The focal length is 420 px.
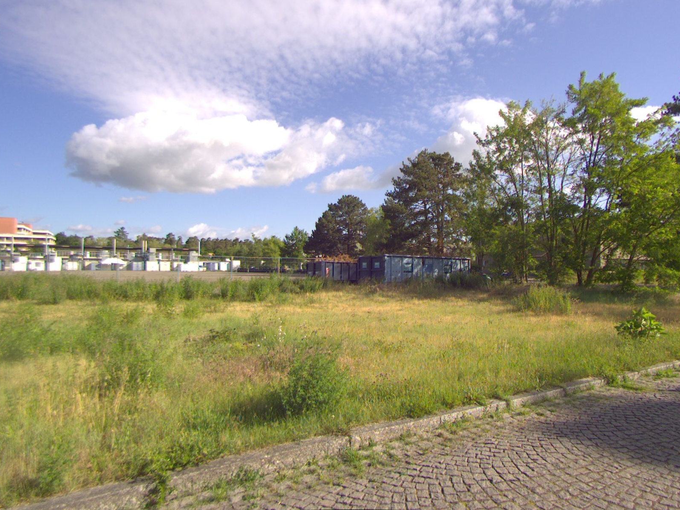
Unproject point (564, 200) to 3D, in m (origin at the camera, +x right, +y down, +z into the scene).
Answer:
(10.08, -2.36, 18.40)

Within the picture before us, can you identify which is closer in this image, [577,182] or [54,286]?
[54,286]

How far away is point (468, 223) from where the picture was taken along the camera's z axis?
2280cm

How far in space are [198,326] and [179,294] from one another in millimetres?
6327

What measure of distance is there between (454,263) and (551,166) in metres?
7.55

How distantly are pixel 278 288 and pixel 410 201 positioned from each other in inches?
2051

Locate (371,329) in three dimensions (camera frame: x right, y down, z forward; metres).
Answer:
(0.73, 1.61, 9.41)

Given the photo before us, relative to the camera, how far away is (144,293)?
1457 centimetres

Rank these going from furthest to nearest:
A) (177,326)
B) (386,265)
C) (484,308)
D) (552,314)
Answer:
(386,265), (484,308), (552,314), (177,326)

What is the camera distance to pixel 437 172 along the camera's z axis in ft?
220

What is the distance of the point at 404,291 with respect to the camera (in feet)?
58.2

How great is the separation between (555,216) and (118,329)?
676 inches

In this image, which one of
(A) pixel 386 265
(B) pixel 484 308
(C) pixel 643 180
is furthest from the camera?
(A) pixel 386 265

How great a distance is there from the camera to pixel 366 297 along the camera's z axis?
16.1 meters

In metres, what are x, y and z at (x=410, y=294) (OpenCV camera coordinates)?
(2.90, 1.54, 16.99)

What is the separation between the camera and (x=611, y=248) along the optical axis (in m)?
18.8

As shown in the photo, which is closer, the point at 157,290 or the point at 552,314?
the point at 552,314

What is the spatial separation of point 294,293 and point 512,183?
14271mm

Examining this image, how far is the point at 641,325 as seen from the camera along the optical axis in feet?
25.0

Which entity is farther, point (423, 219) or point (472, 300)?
point (423, 219)

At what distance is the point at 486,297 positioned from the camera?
14.5 metres

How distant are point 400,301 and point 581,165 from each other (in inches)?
441

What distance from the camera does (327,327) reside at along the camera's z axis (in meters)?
9.37
